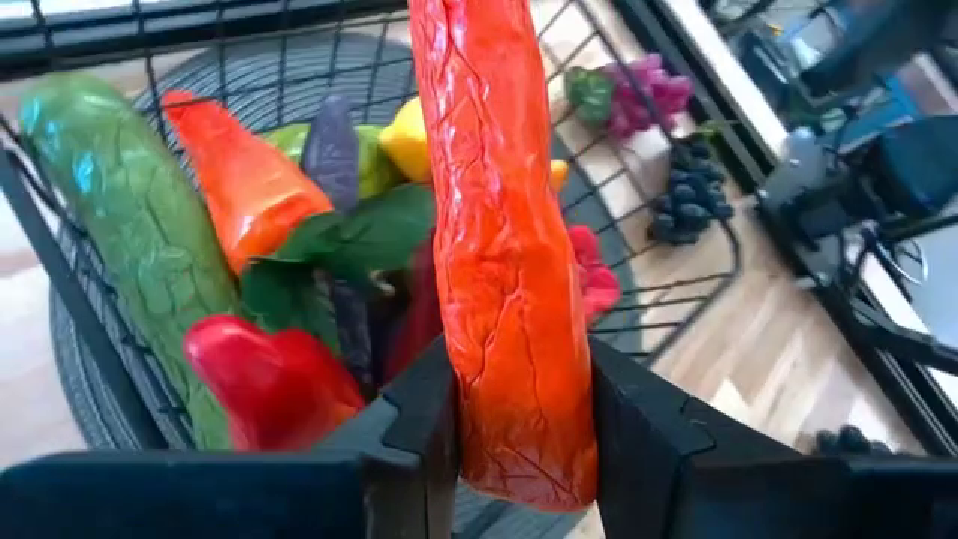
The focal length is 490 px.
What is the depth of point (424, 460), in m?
0.06
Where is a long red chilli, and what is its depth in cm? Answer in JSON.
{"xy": [502, 255], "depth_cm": 8.2}
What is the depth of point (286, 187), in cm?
16.9
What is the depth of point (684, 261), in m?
0.44
